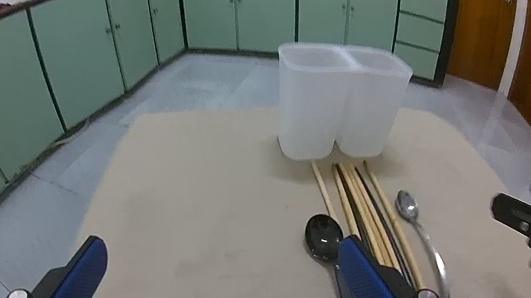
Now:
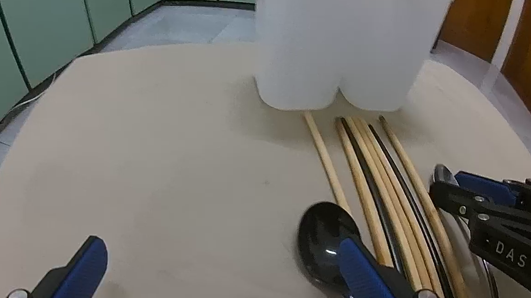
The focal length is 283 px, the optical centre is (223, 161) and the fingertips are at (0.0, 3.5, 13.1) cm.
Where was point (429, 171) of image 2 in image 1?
[394, 197]
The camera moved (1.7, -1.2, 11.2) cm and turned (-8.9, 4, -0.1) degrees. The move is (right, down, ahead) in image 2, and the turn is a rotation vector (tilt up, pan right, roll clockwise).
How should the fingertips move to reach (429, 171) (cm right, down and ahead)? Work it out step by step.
In image 1: (394, 197)
Lens distortion: too large to triangulate
Depth ≈ 17.5 cm
Right of the camera ≈ 15.8 cm
Down from the camera ≈ 0.8 cm
Offset = (right, down, depth) − fingertips = (15.8, 0.8, 17.5) − (0.0, 3.5, 13.1) = (15.8, -2.7, 4.4) cm
If I closed now, would that point be between the fingertips? no
